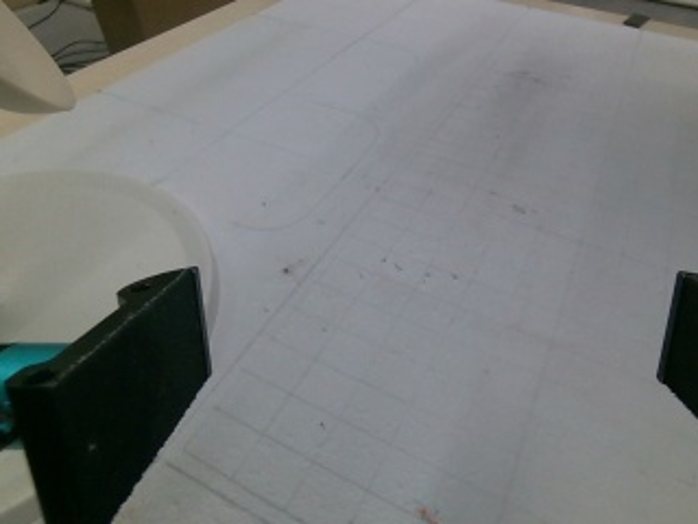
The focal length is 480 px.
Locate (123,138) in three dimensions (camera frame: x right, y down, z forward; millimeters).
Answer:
(-160, -88, 349)

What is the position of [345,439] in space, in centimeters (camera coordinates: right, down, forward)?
(-0.1, 7.1, 19.0)

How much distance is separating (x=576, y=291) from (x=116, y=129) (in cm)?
33.2

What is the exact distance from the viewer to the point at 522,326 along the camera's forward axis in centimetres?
22.9

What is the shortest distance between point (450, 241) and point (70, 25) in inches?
99.54

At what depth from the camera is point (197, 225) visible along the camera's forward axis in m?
0.268

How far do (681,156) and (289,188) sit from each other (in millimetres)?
293

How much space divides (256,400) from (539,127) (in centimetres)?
30.0

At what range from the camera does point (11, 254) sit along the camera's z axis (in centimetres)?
25.4

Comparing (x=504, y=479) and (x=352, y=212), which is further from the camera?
(x=352, y=212)

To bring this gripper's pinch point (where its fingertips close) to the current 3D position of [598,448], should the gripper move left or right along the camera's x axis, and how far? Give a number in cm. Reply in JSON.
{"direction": "right", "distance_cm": 8.3}

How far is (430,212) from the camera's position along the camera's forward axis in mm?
290

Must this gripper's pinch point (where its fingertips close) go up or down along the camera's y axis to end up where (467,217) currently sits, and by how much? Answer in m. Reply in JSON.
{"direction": "up", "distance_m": 0.035}

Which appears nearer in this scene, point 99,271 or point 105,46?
point 99,271

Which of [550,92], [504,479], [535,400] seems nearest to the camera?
[504,479]

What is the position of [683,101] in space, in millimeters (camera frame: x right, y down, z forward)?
(301, -144, 400)

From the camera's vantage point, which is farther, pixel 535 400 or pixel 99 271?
pixel 99 271

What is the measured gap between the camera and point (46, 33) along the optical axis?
2104 mm

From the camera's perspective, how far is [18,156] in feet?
1.093

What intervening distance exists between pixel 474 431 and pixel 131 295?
0.153m

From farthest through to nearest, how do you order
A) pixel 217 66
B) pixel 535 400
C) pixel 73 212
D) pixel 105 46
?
pixel 105 46 → pixel 217 66 → pixel 73 212 → pixel 535 400

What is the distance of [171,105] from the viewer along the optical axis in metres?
0.384

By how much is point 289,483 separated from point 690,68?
1.758ft

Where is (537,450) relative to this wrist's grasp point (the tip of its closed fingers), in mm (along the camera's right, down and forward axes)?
(57, 69, 72)

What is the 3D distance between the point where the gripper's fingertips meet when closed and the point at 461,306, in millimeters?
133

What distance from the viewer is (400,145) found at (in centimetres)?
34.5

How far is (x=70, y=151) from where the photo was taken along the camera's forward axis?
33.8 cm
